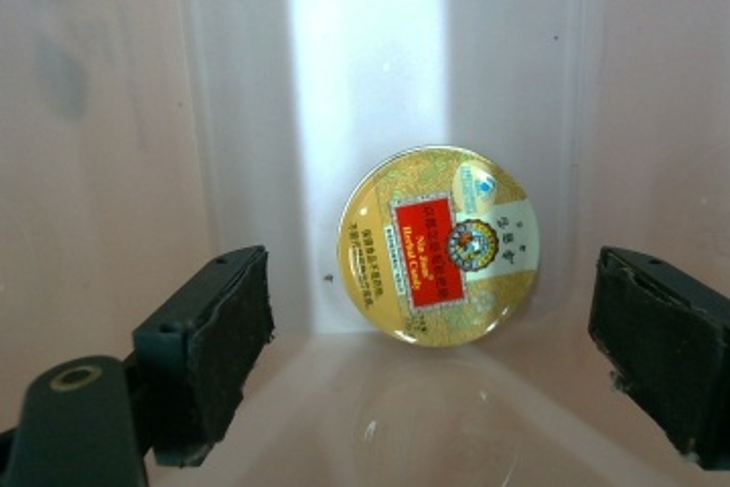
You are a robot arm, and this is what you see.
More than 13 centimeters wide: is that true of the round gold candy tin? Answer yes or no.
No.

